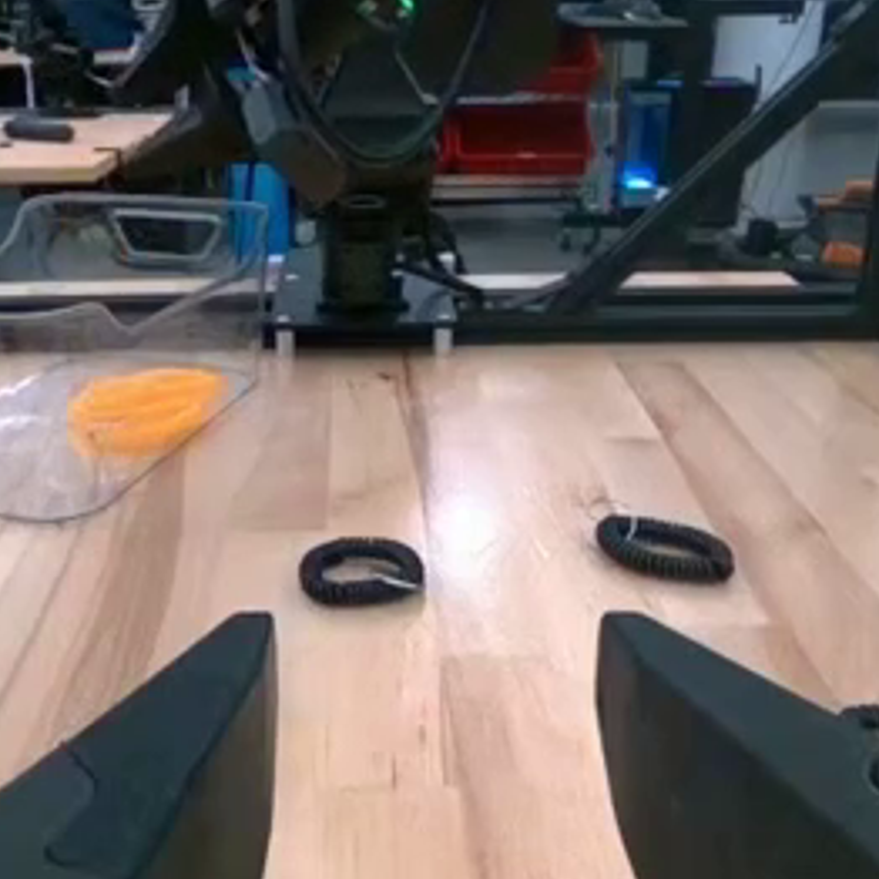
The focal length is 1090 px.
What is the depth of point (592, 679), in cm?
41.0
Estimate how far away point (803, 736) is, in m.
0.076
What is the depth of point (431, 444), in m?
0.611
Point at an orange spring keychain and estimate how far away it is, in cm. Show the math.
Pixel: (139, 414)
Endpoints: (72, 412), (213, 412)
Size in pixels = 213 - 72 = 141 px
Real size ≈ 8.6 cm
Depth = focal length × real size / size in pixels = 1090 × 8.6 / 141 = 66.5 cm
